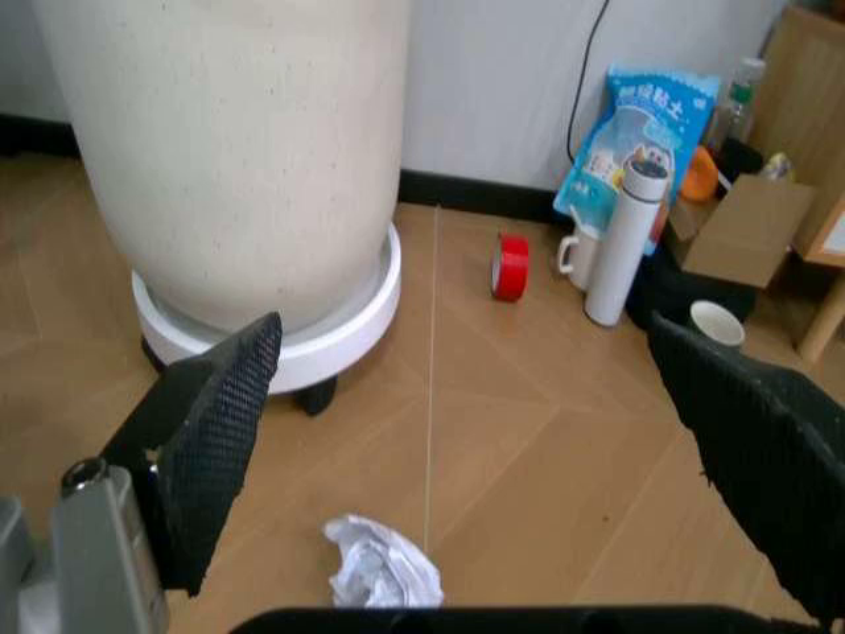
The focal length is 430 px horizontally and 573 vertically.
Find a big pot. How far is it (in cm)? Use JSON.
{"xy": [236, 145], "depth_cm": 39.2}
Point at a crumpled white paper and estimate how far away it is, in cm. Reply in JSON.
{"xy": [383, 567], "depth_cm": 41.4}
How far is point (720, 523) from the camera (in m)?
0.566
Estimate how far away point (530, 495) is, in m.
0.563
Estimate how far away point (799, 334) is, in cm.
81.5
